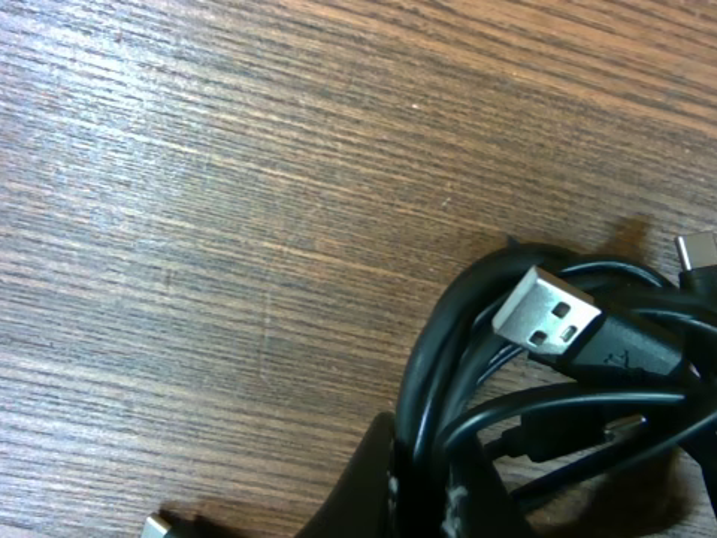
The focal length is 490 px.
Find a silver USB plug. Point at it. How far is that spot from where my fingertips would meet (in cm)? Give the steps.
Where the fingertips would meet: pixel (420, 441), depth ~ 9.5 cm
Silver USB plug: pixel (545, 314), depth ~ 8.6 cm
Forward = object depth - fingertip depth = 8.6 - 9.5 = -0.9 cm
Right of the fingertips ~ 2.2 cm
Down from the fingertips ~ -2.6 cm
Total distance = sqrt(forward**2 + right**2 + down**2) = sqrt((-0.9)**2 + 2.2**2 + (-2.6)**2) = 3.5 cm
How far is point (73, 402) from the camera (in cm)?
10.1
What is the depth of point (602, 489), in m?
0.11
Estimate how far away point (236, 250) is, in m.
0.10
